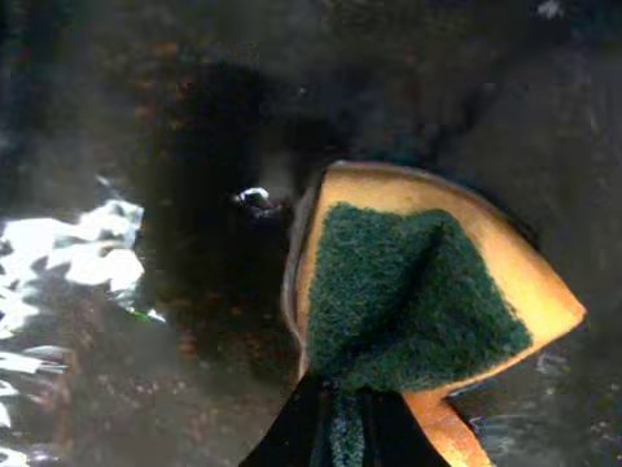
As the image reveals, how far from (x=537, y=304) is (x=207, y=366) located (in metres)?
0.074

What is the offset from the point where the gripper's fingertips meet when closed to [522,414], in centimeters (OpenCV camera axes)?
(4.8, 1.3, 0.9)

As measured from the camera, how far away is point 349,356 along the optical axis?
0.272ft

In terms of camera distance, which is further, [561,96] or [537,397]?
[537,397]

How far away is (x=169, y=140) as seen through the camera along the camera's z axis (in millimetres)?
86

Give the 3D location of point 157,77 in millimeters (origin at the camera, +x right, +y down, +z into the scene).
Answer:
(-29, -30, 83)

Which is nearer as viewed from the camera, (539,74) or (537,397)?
(539,74)

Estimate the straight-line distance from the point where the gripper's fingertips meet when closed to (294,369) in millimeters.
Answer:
12

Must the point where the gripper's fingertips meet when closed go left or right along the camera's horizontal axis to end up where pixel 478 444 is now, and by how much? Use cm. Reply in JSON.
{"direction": "right", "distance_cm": 3.6}

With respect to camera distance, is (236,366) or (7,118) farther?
(236,366)

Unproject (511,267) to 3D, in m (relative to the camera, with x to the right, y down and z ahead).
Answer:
(0.040, 0.007, 0.081)

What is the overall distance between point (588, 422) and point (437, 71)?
0.098 meters

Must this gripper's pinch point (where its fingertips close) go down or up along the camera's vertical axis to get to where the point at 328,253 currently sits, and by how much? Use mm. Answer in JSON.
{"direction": "up", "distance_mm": 30}

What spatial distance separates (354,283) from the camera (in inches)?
3.21

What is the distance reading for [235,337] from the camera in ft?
0.323

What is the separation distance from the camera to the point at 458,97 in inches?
3.26

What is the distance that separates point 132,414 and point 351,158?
0.264 ft

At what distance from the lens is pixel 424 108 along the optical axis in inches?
3.29

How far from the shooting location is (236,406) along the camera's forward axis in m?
0.104

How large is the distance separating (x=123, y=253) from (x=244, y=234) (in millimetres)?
26

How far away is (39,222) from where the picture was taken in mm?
90

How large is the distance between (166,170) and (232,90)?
0.83 inches

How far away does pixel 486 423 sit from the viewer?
0.341 feet

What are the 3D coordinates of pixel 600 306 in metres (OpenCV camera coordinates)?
(0.070, 0.018, 0.096)

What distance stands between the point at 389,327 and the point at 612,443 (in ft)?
0.261
